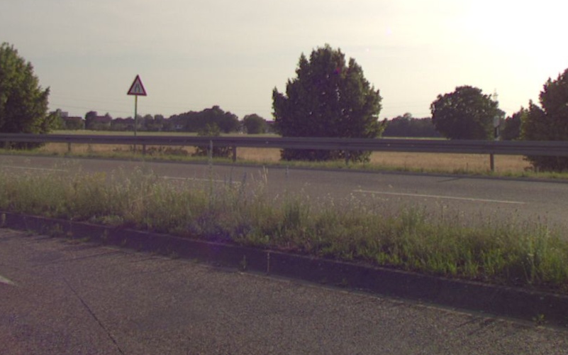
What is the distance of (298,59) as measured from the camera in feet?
103

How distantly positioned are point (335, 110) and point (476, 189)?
17434 millimetres

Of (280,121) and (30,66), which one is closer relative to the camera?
(280,121)

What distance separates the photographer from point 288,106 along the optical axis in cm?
3045

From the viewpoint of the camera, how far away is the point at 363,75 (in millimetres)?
32312

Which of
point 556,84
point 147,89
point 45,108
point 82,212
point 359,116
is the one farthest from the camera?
point 45,108

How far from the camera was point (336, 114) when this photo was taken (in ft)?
97.9

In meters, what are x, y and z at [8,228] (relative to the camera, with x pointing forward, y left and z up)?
(9.32, 3.62, -0.64)

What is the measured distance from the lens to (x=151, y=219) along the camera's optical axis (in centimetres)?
842

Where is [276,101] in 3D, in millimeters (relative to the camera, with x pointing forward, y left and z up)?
(30472, 350, 3210)

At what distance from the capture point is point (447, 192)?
13.1 metres

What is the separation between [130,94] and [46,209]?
15455mm

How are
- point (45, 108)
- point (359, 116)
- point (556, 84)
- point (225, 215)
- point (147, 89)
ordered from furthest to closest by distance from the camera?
point (45, 108), point (556, 84), point (359, 116), point (147, 89), point (225, 215)

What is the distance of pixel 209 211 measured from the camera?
27.7 ft

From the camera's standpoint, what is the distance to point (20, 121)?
35.5 metres

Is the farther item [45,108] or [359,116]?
[45,108]

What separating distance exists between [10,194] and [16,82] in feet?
88.6

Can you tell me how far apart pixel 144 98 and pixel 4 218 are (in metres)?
15.9

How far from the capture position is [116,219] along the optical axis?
8.22 metres

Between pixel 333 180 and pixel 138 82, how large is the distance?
11.9 meters

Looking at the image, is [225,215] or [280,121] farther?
[280,121]

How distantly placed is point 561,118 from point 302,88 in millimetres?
11861

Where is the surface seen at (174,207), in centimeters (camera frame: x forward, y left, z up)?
(881, 136, -35)
